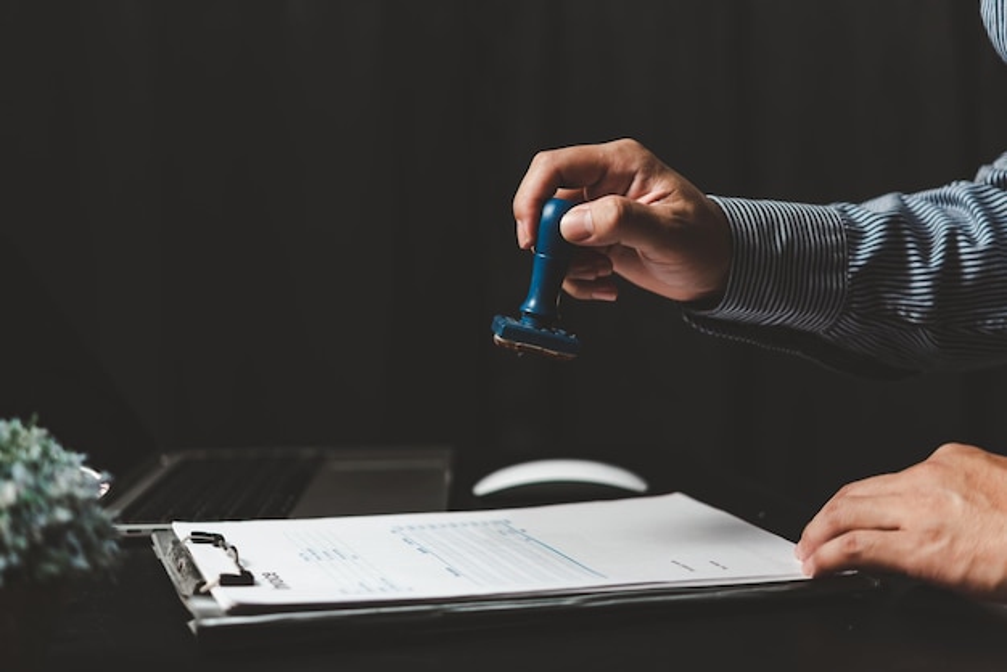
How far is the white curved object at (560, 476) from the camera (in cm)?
99.6
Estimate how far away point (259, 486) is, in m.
1.02
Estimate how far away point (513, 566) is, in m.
0.57
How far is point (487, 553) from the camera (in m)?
0.68
